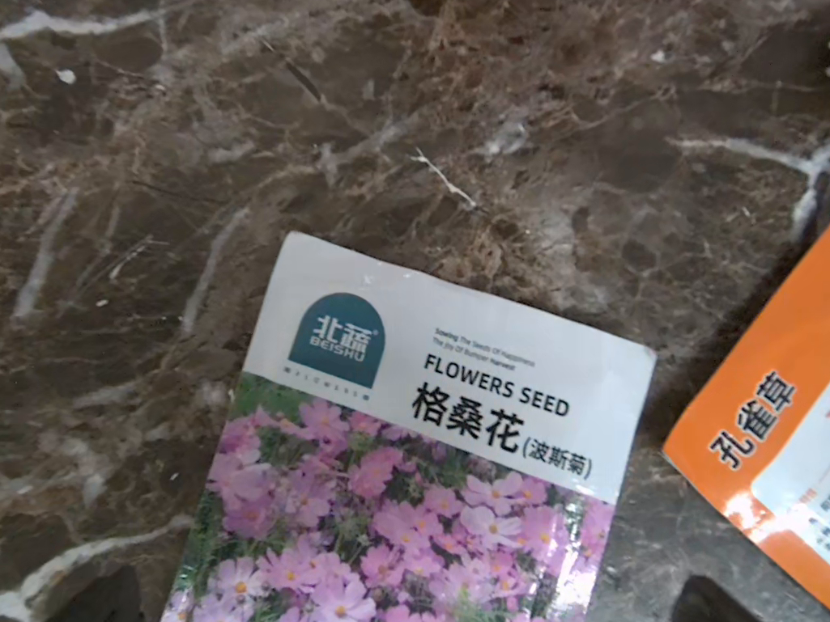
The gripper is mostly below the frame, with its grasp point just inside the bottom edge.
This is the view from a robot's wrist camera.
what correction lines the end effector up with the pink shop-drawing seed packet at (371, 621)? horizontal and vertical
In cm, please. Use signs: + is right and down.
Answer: -0.8, 5.6
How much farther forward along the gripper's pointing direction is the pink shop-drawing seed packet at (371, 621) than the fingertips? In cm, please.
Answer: 3.6
